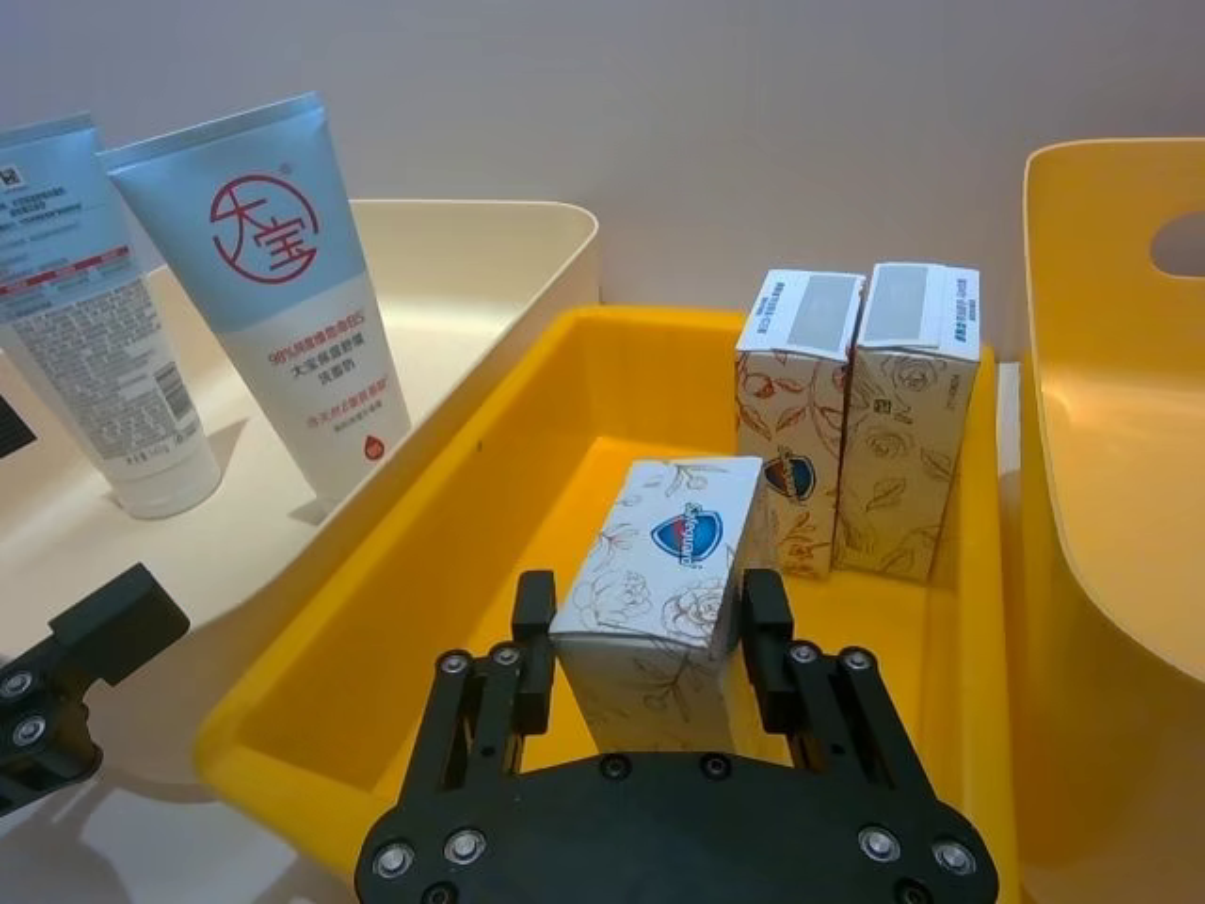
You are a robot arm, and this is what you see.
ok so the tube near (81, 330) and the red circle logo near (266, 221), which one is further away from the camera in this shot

the tube

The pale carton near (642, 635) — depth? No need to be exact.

15 centimetres

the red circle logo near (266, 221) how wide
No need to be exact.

3 centimetres

